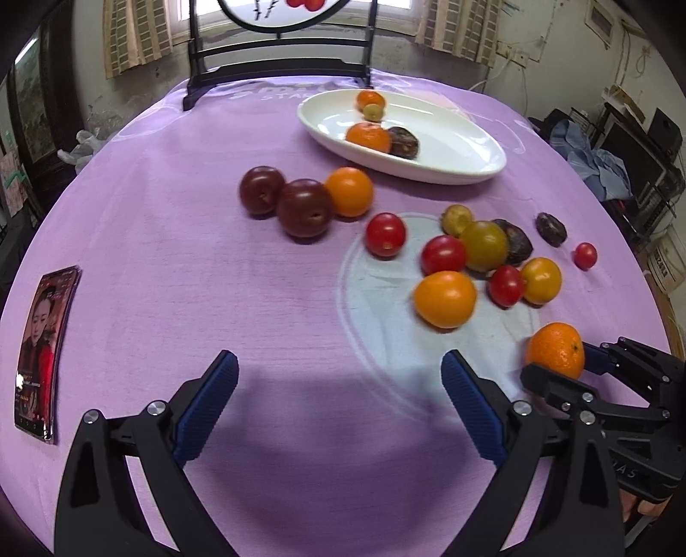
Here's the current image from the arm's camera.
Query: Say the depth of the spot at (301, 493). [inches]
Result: Approximately 3.8 in.
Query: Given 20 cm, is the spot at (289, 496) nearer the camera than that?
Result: Yes.
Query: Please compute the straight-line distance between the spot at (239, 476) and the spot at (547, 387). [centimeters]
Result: Approximately 17.0 cm.
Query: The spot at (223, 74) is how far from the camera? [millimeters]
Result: Approximately 366 mm.
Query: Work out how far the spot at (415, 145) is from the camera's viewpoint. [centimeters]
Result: Approximately 23.6 cm.
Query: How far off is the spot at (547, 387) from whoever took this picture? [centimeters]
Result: Approximately 10.3 cm.
